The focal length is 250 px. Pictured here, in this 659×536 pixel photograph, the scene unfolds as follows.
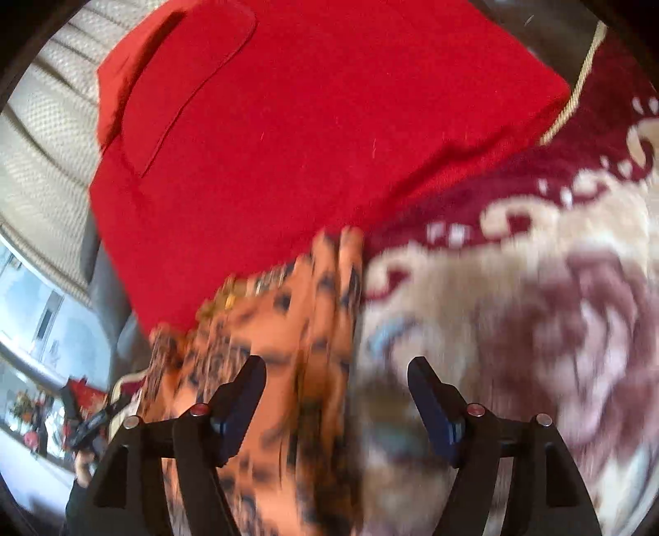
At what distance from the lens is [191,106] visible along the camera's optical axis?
0.815ft

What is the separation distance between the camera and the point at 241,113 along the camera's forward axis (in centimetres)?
23.0

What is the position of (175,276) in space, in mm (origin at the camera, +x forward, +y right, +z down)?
(346, -248, -11)

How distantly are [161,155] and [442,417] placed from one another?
17.67 inches

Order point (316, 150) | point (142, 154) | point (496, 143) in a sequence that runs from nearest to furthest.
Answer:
point (496, 143)
point (316, 150)
point (142, 154)

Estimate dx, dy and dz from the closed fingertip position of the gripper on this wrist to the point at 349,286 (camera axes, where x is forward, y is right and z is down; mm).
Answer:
(30, 11, -35)

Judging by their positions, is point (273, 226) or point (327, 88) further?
point (273, 226)

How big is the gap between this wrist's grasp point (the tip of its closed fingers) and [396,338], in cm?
3.5

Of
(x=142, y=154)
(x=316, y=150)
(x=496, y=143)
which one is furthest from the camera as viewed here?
(x=142, y=154)

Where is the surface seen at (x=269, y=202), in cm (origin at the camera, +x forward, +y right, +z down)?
(25.4, -6.5, -8.6)

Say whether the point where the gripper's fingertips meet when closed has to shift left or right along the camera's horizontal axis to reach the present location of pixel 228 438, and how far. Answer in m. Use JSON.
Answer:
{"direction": "left", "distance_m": 0.036}

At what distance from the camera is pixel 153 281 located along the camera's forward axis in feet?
1.225

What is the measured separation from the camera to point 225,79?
0.222 meters

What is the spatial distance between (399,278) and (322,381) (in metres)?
0.076

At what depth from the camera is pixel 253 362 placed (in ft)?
0.341

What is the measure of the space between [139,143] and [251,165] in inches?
11.75

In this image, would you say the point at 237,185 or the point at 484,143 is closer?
the point at 484,143

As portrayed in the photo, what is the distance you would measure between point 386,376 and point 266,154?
0.782 ft

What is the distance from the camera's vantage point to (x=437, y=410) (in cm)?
7.4

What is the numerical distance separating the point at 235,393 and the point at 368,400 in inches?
2.71

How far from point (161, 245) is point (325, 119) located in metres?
0.316

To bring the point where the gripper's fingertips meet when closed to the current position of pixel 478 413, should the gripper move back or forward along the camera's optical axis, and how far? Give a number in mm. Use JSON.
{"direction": "back", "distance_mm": 63}

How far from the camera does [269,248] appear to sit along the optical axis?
27.1cm

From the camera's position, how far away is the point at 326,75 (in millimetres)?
188

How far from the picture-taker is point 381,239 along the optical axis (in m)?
0.186

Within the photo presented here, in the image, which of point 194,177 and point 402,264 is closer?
point 402,264

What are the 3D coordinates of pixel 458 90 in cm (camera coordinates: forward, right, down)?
(15.2, 11.2, -17.1)
